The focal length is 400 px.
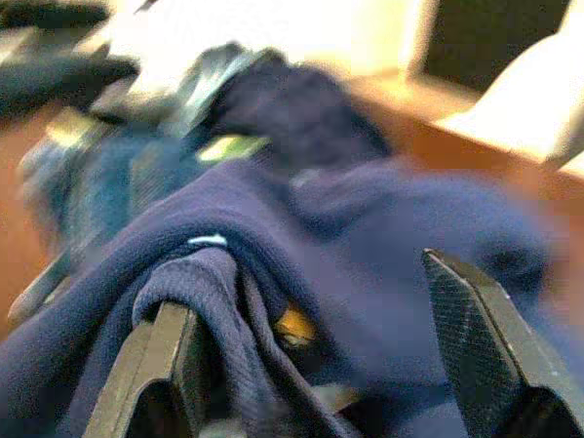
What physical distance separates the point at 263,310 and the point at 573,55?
1.139 m

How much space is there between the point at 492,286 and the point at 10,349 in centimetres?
12.3

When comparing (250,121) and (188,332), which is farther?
(250,121)

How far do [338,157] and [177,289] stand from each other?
0.245 meters

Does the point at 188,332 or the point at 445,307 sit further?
the point at 445,307

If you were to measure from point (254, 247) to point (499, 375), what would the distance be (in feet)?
0.208

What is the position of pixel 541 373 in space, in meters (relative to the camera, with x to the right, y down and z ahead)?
(0.042, 0.026, 0.067)

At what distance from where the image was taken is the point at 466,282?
0.086 meters

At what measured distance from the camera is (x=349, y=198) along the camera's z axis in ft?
0.702

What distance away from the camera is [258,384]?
0.283ft

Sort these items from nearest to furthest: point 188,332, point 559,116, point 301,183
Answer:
point 188,332 → point 301,183 → point 559,116

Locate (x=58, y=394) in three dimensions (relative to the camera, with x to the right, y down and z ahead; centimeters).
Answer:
(-6.2, 4.7, 10.5)

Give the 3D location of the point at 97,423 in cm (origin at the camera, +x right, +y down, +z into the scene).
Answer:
(-3.1, 3.2, 6.3)

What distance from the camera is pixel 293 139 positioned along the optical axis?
0.300m

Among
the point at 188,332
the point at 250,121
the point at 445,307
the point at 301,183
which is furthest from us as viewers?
the point at 250,121

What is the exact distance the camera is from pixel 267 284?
0.362 feet

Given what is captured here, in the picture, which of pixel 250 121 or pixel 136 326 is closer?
pixel 136 326

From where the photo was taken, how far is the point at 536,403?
0.220 ft

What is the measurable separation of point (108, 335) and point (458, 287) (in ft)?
0.283

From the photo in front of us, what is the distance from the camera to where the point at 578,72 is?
2.921 ft

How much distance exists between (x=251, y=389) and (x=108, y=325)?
0.043m

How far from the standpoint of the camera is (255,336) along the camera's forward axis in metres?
0.096

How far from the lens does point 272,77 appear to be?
34.1 centimetres
